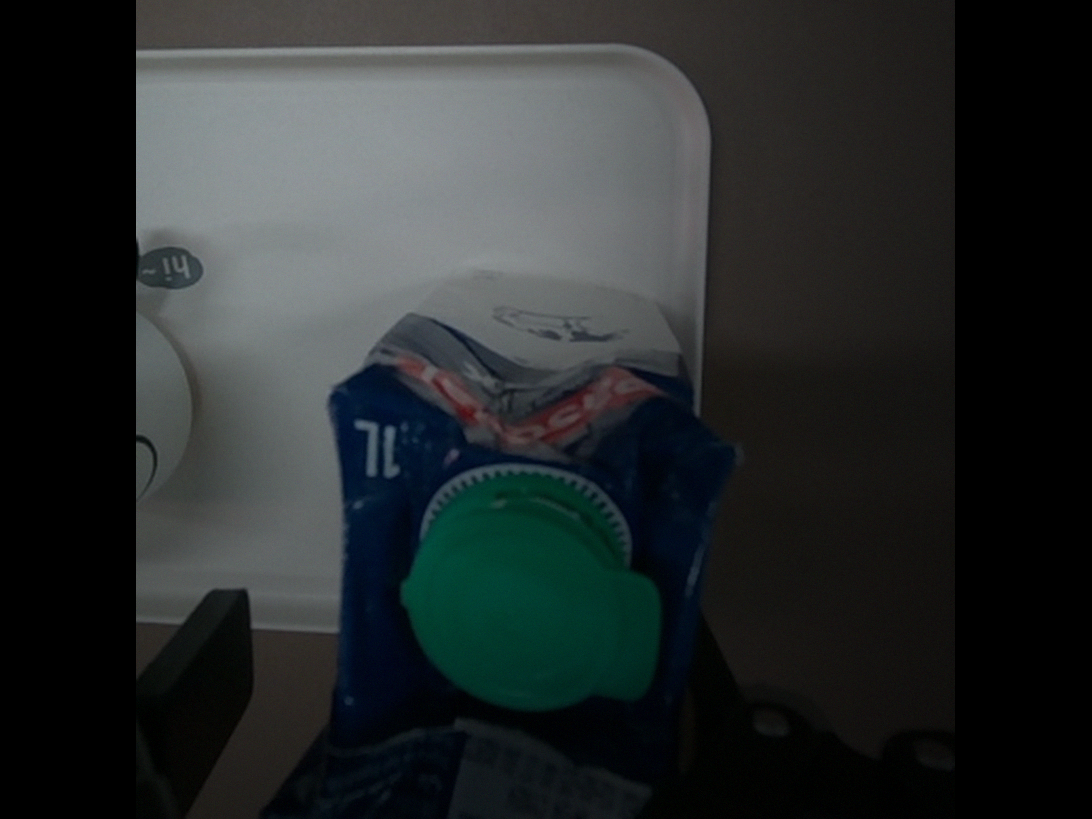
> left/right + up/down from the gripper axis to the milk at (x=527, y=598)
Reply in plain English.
The in-plane displacement between the gripper axis and the milk at (x=527, y=598) amounts to 1.2 centimetres right and 3.4 centimetres up.
